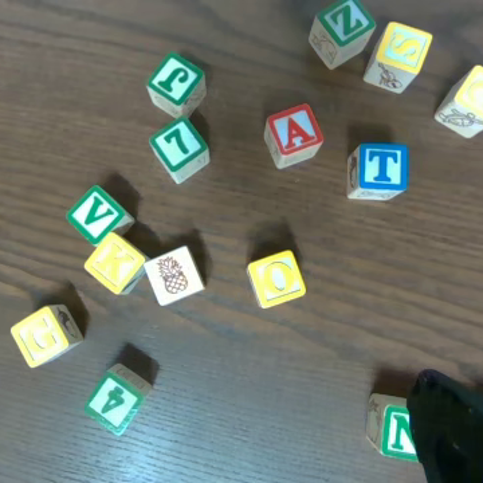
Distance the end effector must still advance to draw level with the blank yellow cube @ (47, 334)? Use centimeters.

about 15.5cm

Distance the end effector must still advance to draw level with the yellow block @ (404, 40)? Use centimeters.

about 24.6cm

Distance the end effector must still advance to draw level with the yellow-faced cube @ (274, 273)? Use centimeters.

about 16.8cm

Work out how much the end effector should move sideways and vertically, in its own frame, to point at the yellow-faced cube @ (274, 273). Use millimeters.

50mm to the right, 66mm down

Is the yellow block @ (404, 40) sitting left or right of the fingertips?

right

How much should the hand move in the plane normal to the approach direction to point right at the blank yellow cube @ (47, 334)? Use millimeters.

95mm to the left, 105mm down

